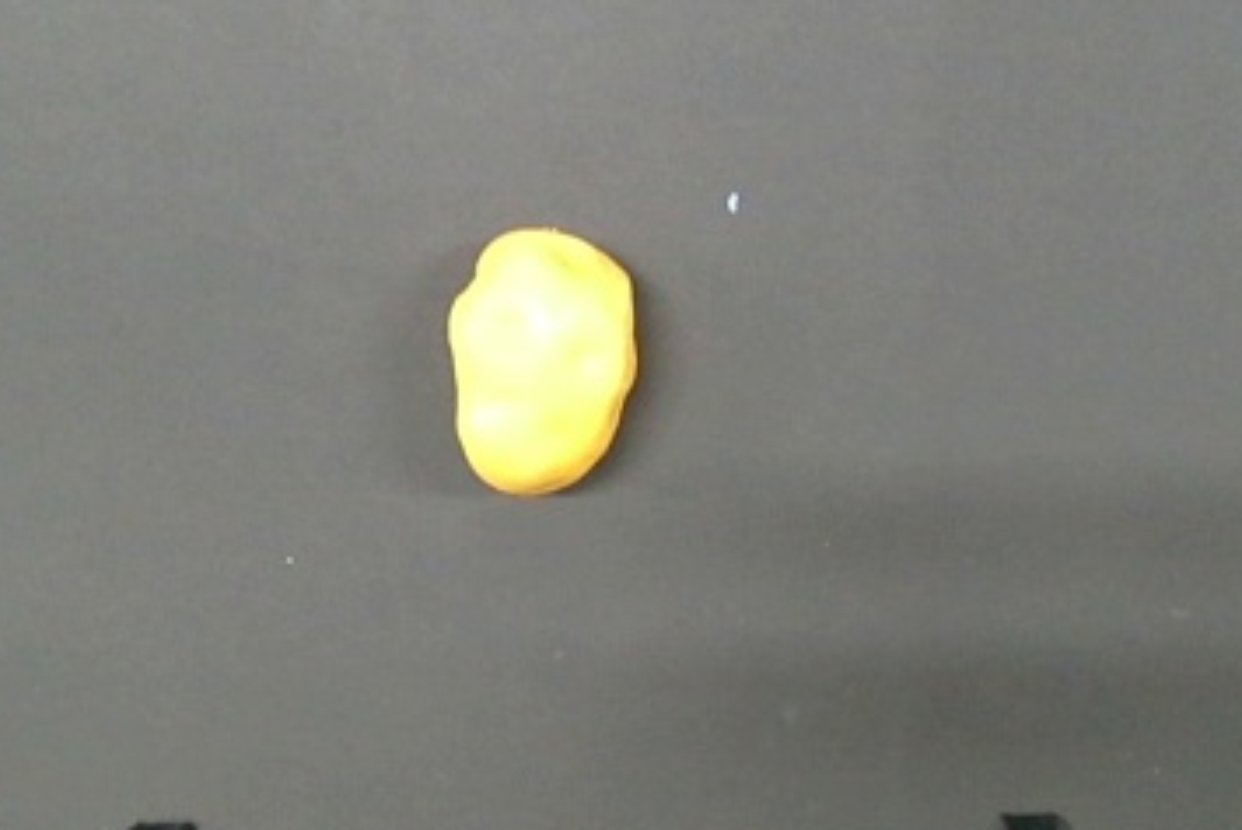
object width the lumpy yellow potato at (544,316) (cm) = 6.3
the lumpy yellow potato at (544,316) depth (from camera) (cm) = 46.3
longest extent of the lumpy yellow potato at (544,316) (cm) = 9.2
